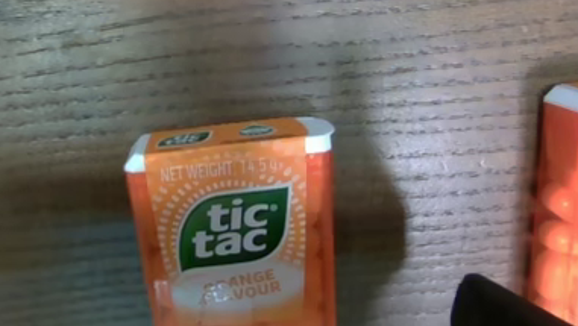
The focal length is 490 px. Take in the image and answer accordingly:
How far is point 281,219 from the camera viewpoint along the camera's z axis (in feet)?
0.312

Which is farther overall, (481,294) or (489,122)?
(489,122)

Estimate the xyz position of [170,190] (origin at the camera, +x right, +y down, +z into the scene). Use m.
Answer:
(-0.022, 0.005, 0.089)

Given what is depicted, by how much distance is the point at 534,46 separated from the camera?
0.110 meters

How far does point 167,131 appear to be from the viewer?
102 mm

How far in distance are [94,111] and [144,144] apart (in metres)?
0.015

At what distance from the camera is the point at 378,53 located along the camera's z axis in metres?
0.105

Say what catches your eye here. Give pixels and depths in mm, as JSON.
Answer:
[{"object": "orange box", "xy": [237, 225], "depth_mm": 94}]

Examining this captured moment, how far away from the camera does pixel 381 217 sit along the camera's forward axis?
11.7 centimetres

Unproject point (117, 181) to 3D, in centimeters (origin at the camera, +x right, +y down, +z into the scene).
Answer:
(-3.7, 0.4, 10.3)

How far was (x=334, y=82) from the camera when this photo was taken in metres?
0.105

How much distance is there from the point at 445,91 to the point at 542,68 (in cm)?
2.1

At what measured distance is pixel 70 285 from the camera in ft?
0.356

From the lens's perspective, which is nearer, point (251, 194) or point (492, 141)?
point (251, 194)

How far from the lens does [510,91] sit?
113mm

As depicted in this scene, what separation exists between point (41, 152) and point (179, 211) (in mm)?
35

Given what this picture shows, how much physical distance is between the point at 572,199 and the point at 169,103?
85 mm
